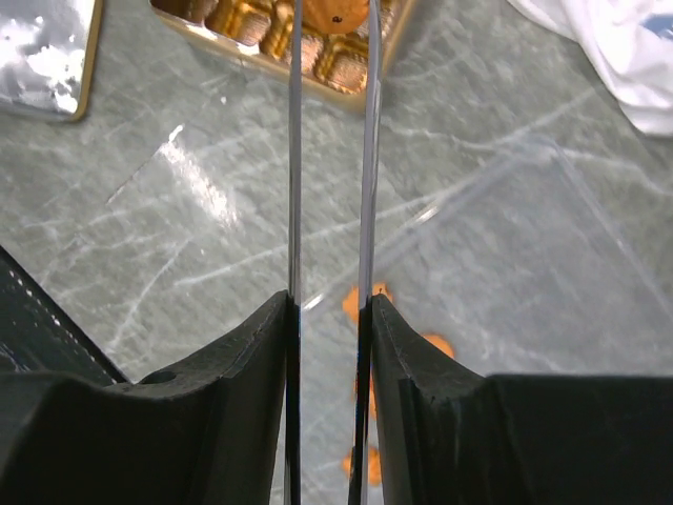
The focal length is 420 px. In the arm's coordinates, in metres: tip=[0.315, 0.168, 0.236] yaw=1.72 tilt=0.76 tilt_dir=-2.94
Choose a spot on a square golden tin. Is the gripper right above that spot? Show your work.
Square golden tin: pixel (246, 31)
Where the gripper would land: (355, 241)
Gap right in the picture ≈ -0.089 m
Gap up in the picture ≈ 0.175 m
Picture right, in the arm's axes = (cos(yaw), sin(yaw)) = (cos(1.72), sin(1.72)) = (-0.149, 0.989)
Picture up, in the arm's axes = (-sin(yaw), cos(yaw)) = (-0.989, -0.149)
Move = gap right × picture right + gap up × picture up = -0.089 × (-0.149, 0.989) + 0.175 × (-0.989, -0.149) = (-0.160, -0.114) m
Goal = tip + move = (0.315, 0.168) + (-0.160, -0.114) = (0.155, 0.054) m
Distance to move = √((-0.160)² + (-0.114)²) = 0.196 m
Lined up (within 0.02 m)? 0.196 ≥ 0.02, so no
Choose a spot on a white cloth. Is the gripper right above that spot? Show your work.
White cloth: pixel (625, 36)
Where the gripper would land: (355, 241)
Gap right in the picture ≈ 0.207 m
Gap up in the picture ≈ 0.160 m
Picture right, in the arm's axes = (cos(yaw), sin(yaw)) = (cos(1.72), sin(1.72)) = (-0.149, 0.989)
Picture up, in the arm's axes = (-sin(yaw), cos(yaw)) = (-0.989, -0.149)
Move = gap right × picture right + gap up × picture up = 0.207 × (-0.149, 0.989) + 0.160 × (-0.989, -0.149) = (-0.189, 0.181) m
Goal = tip + move = (0.315, 0.168) + (-0.189, 0.181) = (0.126, 0.349) m
Distance to move = √((-0.189)² + 0.181²) = 0.262 m
Lined up (within 0.02 m)? 0.262 ≥ 0.02, so no
